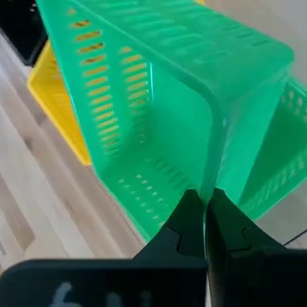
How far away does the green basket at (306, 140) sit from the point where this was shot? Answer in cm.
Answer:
Roughly 21.4 centimeters
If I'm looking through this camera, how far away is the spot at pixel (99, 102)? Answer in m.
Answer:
Roughly 0.176 meters
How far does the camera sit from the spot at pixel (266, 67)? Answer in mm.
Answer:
Roughly 88 millimeters
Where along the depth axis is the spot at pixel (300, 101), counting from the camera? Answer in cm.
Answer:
Roughly 21.0 centimeters
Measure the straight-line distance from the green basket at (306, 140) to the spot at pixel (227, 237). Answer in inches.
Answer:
Roughly 7.2 inches
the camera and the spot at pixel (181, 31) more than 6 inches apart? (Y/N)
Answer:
N
